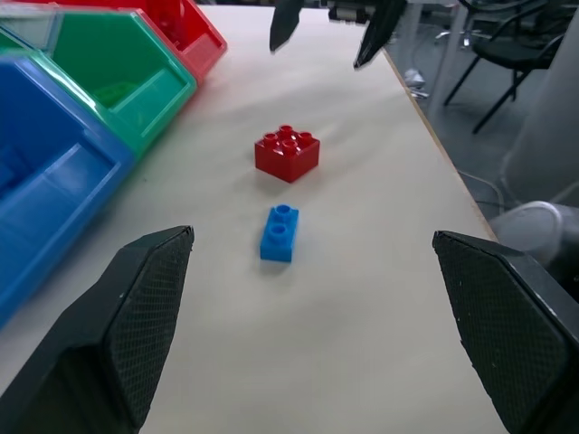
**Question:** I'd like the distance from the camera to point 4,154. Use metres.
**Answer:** 0.177 m

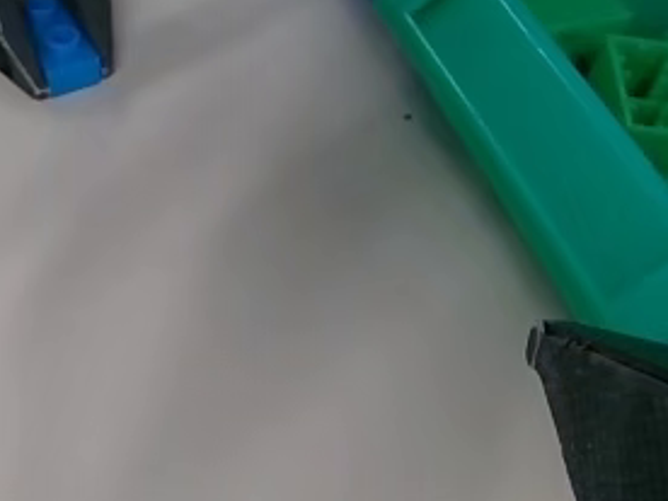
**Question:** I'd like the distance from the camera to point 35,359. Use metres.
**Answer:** 0.210 m

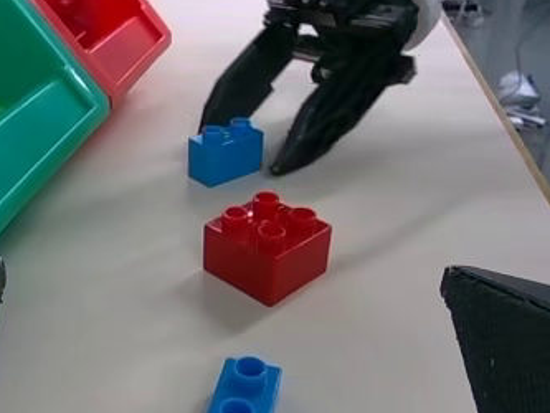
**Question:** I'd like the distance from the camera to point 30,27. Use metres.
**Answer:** 0.271 m

